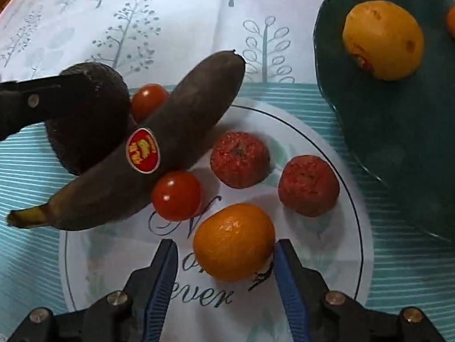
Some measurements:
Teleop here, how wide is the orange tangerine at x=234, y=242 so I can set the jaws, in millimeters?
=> That'd be about 38mm.
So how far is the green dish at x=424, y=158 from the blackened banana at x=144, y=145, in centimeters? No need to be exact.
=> That's roughly 16cm.
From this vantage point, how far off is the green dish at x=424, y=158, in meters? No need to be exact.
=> Roughly 0.13m.
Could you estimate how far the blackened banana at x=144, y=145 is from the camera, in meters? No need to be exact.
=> Looks like 0.14m.
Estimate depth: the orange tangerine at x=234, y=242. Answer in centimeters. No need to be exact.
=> Maybe 11cm.
